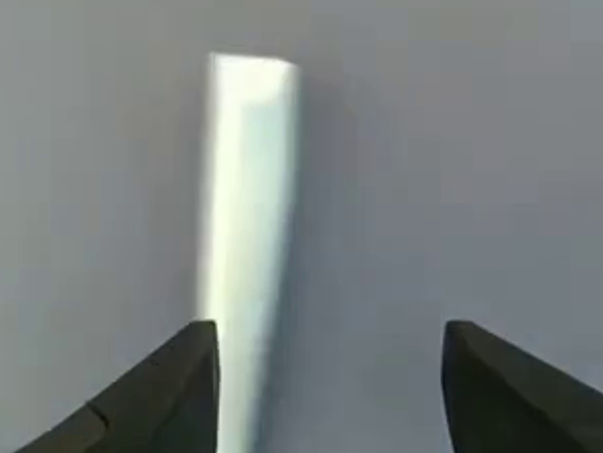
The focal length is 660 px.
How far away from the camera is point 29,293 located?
14.4 cm

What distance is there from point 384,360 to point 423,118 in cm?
4.8

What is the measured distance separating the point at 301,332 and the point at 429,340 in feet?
0.08

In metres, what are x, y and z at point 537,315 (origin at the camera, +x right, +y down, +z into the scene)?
(0.045, 0.017, 0.129)

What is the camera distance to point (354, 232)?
13.3 centimetres

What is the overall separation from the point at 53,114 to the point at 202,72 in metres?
0.03

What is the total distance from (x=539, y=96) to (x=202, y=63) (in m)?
0.07

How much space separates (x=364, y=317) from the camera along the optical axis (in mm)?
133

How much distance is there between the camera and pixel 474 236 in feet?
0.43

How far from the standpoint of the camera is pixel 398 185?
13.1 centimetres

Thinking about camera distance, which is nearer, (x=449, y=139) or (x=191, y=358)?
(x=191, y=358)

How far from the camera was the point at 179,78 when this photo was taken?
13.7cm

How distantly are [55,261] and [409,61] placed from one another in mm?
85

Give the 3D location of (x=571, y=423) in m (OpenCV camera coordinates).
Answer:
(0.028, 0.021, 0.070)

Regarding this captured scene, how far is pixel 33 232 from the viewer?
143 mm

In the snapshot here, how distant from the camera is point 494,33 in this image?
0.13m

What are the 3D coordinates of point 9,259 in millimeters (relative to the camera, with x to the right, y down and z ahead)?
(-65, 7, 144)

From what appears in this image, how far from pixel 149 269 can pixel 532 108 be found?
0.08 metres

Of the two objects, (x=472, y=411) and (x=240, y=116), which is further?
(x=240, y=116)

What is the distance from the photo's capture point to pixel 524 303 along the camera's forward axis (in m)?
0.13
